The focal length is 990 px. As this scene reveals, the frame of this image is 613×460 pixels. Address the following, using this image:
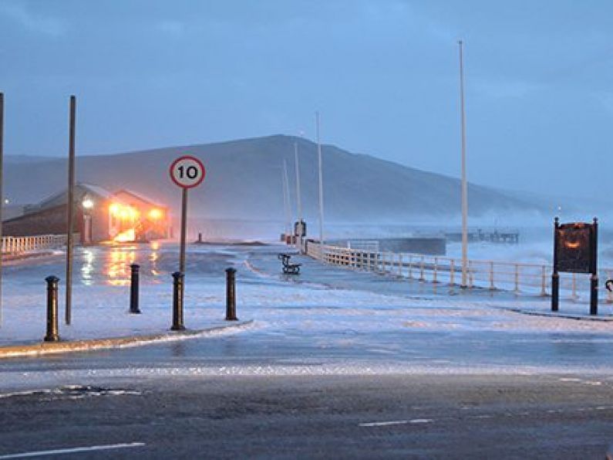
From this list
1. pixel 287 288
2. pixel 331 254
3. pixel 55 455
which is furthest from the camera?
pixel 331 254

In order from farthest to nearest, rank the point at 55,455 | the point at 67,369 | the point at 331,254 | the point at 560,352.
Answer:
the point at 331,254
the point at 560,352
the point at 67,369
the point at 55,455

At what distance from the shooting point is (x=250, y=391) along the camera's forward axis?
1066 centimetres

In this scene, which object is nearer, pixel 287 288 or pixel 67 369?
pixel 67 369

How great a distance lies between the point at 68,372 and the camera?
1202cm

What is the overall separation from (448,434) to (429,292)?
75.4 ft

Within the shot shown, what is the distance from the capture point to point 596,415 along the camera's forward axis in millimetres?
9414

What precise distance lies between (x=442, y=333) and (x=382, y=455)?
35.4ft

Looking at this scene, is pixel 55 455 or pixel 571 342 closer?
pixel 55 455

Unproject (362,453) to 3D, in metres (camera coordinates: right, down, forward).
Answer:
(0.43, 1.71, 7.63)

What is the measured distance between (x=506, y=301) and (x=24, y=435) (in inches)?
804

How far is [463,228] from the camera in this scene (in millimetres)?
34188

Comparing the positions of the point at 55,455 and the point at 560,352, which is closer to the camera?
the point at 55,455

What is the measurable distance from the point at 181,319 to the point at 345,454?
32.8ft

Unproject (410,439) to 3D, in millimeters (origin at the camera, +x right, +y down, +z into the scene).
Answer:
(855, 1719, 8164)

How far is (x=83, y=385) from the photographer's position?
10961 mm

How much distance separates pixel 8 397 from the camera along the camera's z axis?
10055 millimetres

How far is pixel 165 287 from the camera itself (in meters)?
29.4

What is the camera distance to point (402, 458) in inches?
294

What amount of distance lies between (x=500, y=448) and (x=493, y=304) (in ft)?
59.4

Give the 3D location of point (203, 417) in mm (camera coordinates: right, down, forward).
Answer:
(-942, 1717, 9133)

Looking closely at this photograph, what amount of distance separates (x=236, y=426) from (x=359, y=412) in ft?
4.37

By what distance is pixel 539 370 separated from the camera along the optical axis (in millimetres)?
12781
